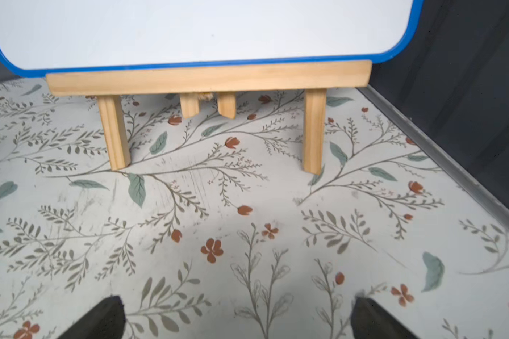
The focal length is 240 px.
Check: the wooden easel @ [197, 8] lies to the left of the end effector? Yes.
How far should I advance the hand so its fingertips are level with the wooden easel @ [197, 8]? Approximately 4.1 inches.
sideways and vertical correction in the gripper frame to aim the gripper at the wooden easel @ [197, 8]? 1.1 inches to the left, 4.1 inches up.
